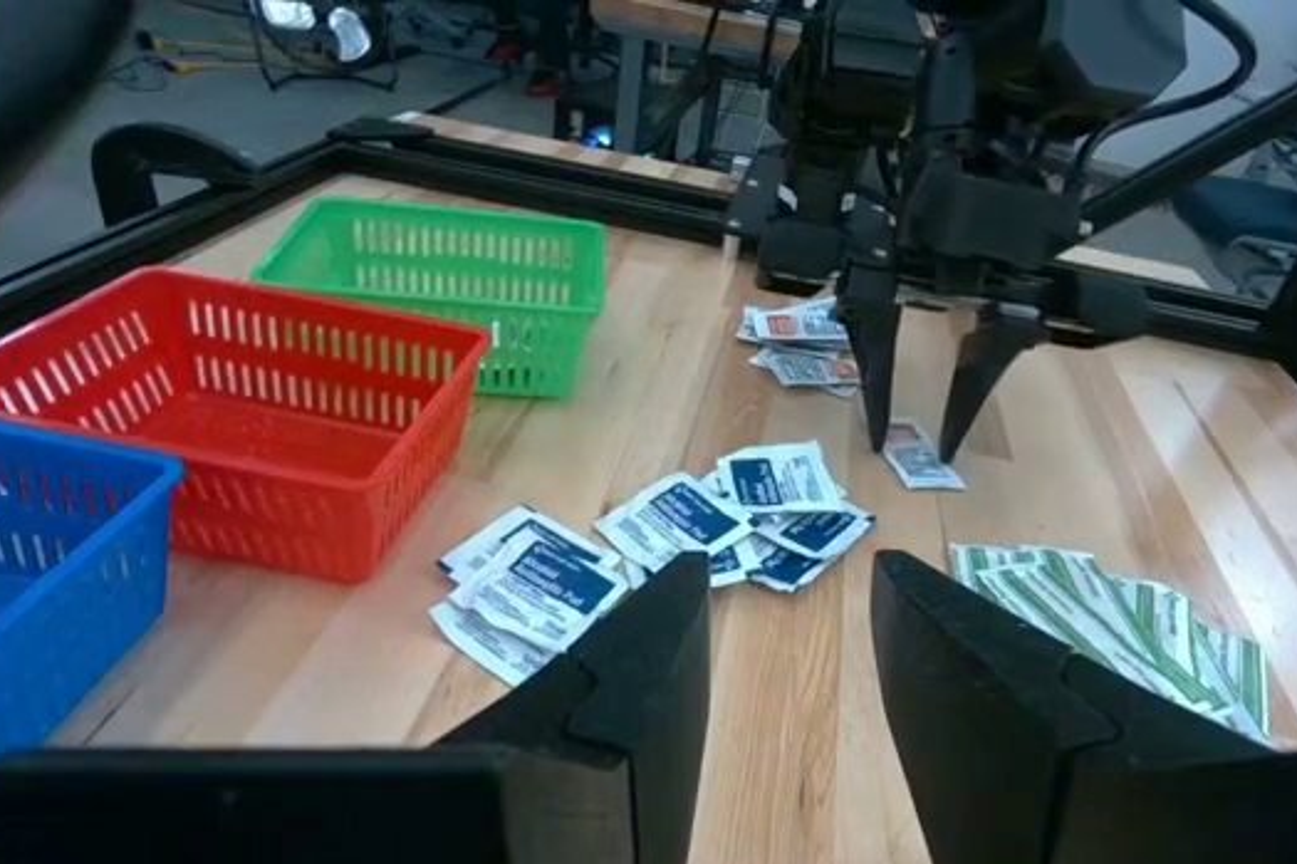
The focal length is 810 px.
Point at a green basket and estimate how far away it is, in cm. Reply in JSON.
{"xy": [496, 271], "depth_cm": 45.7}
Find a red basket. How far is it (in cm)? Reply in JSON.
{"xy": [298, 392], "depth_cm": 35.5}
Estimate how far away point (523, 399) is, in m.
0.40
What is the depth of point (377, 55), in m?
3.62
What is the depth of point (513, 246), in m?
0.46
